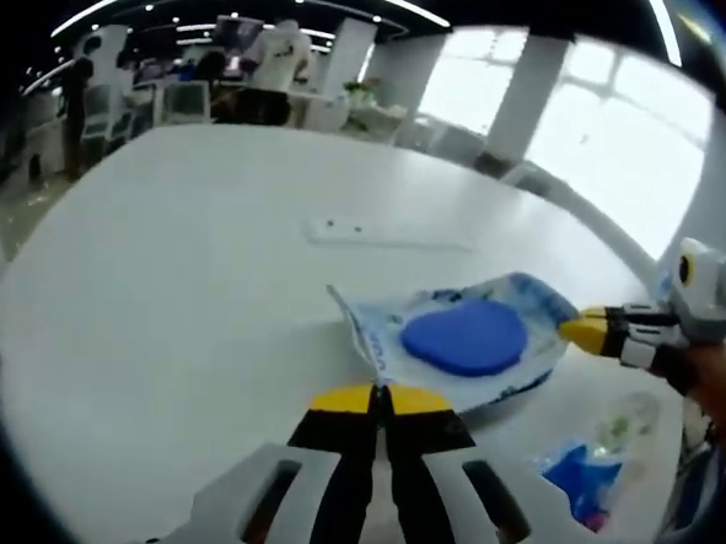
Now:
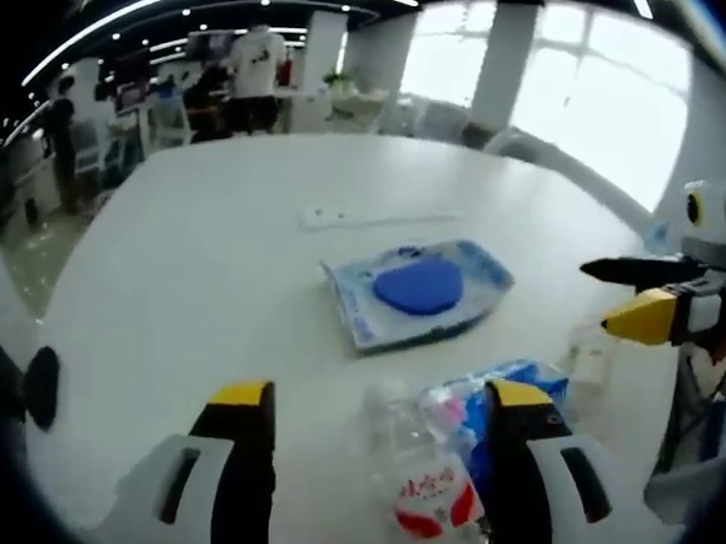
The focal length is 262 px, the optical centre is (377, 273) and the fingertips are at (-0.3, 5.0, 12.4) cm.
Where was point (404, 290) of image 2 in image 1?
[447, 342]
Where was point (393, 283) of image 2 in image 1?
[431, 332]
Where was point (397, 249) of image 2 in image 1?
[431, 292]
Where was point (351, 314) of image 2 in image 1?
[377, 367]
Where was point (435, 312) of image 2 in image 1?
[495, 371]
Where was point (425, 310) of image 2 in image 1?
[481, 368]
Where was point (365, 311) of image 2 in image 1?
[394, 366]
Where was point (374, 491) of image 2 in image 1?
out of view
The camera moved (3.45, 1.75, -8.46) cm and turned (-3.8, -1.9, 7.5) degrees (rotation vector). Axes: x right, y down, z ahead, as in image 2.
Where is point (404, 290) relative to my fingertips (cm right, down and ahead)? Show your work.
In image 1: (447, 342)
Lens distortion: small
Corrected for the turn = (447, 342) rotated by (3.8, 1.9, -7.5) degrees = (463, 314)
Shift in x = 463 - 404 = 59 px
Pixels from centre = 463 - 377 = 86 px
Depth = (focal length * move right - pixels from centre * move ahead) / shift = (262 * 3.45 - 86 * (-8.46)) / 59 = (903.9 - (-727.56)) / 59 = 1631.46 / 59 = 27.7 cm
Right of the camera = (x - centre x) * depth / focal length = (404 - 377) * 27.7 / 262 = 2.9 cm
Down from the camera = (y - centre y) * depth / focal length = (290 - 273) * 27.7 / 262 = 1.8 cm
From the fingertips = (right, down, depth) - fingertips = (2.9, 1.8, 27.7) - (-0.3, 5.0, 12.4) = (3.2, -3.2, 15.3) cm
Would closing now pinch that exact spot? no
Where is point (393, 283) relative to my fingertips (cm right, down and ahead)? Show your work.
In image 1: (431, 332)
Lens distortion: small
Corrected for the turn = (431, 332) rotated by (3.8, 1.9, -7.5) degrees = (446, 306)
Shift in x = 446 - 393 = 53 px
Pixels from centre = 446 - 377 = 69 px
Depth = (focal length * move right - pixels from centre * move ahead) / shift = (262 * 3.45 - 69 * (-8.46)) / 53 = (903.9 - (-583.74)) / 53 = 1487.64 / 53 = 28.1 cm
Right of the camera = (x - centre x) * depth / focal length = (393 - 377) * 28.1 / 262 = 1.7 cm
Down from the camera = (y - centre y) * depth / focal length = (283 - 273) * 28.1 / 262 = 1.1 cm
From the fingertips = (right, down, depth) - fingertips = (1.7, 1.1, 28.1) - (-0.3, 5.0, 12.4) = (2.0, -3.9, 15.7) cm
Would closing now pinch that exact spot? no
